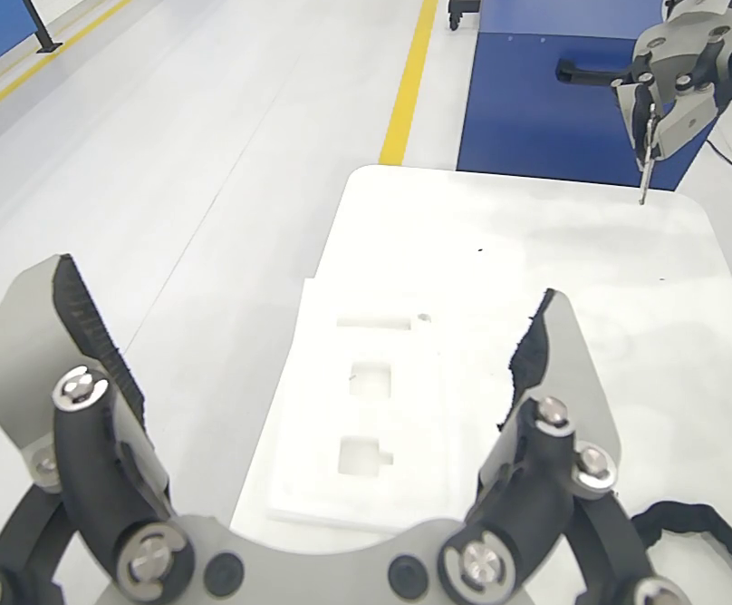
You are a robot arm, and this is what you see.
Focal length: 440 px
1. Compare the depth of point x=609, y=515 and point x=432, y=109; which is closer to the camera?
point x=609, y=515
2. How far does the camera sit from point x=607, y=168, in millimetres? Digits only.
823
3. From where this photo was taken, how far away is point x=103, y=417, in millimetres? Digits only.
75
